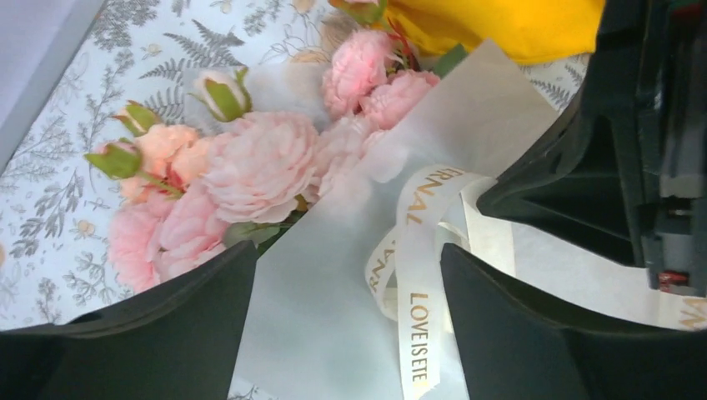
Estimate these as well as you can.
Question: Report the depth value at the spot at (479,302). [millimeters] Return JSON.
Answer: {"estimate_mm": 106}

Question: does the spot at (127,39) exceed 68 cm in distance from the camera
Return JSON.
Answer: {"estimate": false}

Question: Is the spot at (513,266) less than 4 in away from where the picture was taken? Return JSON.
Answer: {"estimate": false}

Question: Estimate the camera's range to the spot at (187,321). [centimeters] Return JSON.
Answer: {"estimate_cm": 8.7}

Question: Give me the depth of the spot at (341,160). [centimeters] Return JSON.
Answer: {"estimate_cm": 20.0}

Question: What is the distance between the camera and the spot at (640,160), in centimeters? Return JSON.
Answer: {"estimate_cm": 10.2}

